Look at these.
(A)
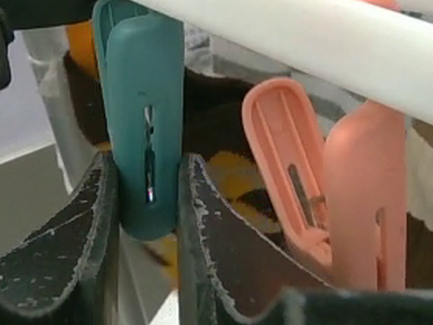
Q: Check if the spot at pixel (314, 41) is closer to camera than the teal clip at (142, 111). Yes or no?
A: Yes.
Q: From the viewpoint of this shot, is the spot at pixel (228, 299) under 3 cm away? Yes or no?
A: No.
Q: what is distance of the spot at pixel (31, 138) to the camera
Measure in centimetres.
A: 84.2
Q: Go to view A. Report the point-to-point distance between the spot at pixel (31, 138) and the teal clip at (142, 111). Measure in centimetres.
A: 76.1
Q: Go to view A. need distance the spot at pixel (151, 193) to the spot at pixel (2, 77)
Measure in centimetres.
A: 4.8
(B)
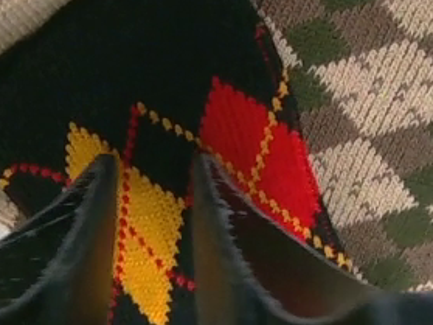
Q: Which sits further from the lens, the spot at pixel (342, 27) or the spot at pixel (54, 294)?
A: spot at pixel (342, 27)
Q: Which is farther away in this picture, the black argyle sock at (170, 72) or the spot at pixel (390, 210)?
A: spot at pixel (390, 210)
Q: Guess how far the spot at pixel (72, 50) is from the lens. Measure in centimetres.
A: 12.8
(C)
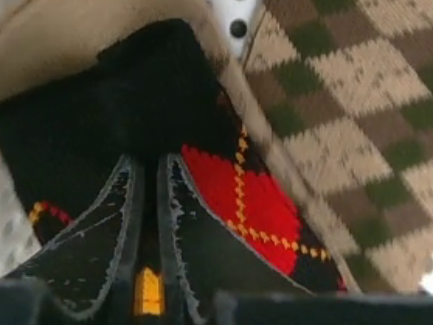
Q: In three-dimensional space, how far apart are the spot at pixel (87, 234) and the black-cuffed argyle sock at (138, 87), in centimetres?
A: 6.2
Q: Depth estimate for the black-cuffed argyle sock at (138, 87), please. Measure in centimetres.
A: 14.9
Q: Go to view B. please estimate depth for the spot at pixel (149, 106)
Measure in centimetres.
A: 13.3
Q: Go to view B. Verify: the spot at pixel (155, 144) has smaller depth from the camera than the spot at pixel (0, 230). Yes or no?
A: Yes.
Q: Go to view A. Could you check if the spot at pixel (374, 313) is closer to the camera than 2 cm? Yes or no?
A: No.
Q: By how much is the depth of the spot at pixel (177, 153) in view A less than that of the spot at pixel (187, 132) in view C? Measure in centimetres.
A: 2.6
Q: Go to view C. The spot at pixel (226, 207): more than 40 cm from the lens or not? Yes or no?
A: No.
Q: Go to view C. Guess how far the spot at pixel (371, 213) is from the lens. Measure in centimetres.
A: 19.5
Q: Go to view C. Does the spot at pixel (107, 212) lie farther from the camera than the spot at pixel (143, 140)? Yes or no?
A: No.
